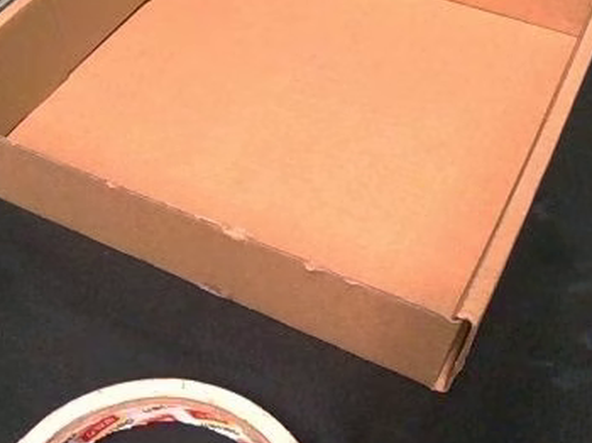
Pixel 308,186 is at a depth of 25.0 centimeters.
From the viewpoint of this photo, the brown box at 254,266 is 19.5 centimeters away.
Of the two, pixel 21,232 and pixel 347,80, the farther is pixel 347,80.
